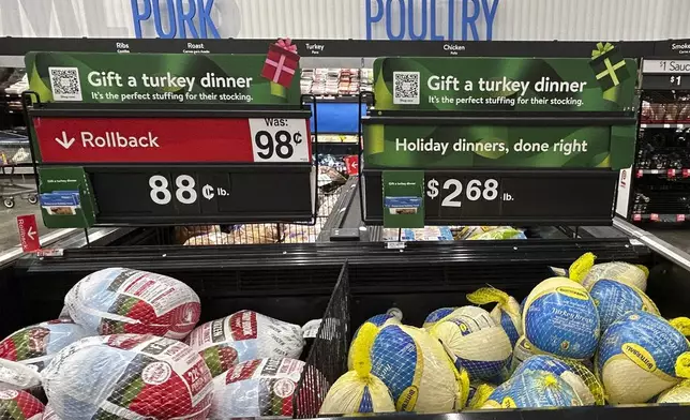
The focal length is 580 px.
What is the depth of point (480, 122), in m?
1.302
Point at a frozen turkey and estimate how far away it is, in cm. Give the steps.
Pixel: (133, 303)
Opposite edges: (64, 298), (200, 310)
Size in pixels = √((200 - 64)² + (310 - 298)²) = 137 px
Real size ≈ 28.6 cm
Depth = focal length · real size / size in pixels = 580 · 28.6 / 137 = 121.1 cm
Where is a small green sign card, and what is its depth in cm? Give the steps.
Pixel: (65, 197)
Opposite edges: (50, 167), (80, 226)
Size in pixels = √((80 - 50)² + (226 - 167)²) = 66 px
Real size ≈ 15.4 cm
Depth = focal length · real size / size in pixels = 580 · 15.4 / 66 = 135.3 cm
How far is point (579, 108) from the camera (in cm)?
131.8
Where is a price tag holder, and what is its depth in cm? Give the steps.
Pixel: (174, 167)
Opposite edges: (41, 167), (313, 171)
Size in pixels = √((313 - 41)² + (171 - 167)²) = 272 px
Real size ≈ 63.1 cm
Depth = focal length · real size / size in pixels = 580 · 63.1 / 272 = 134.6 cm
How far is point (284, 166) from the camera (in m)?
1.339
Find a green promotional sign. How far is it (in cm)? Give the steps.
Pixel: (158, 78)
Opposite edges: (29, 74), (297, 83)
Size in pixels = √((297 - 29)² + (83 - 74)²) = 268 px
Real size ≈ 60.4 cm
Depth = focal length · real size / size in pixels = 580 · 60.4 / 268 = 130.7 cm
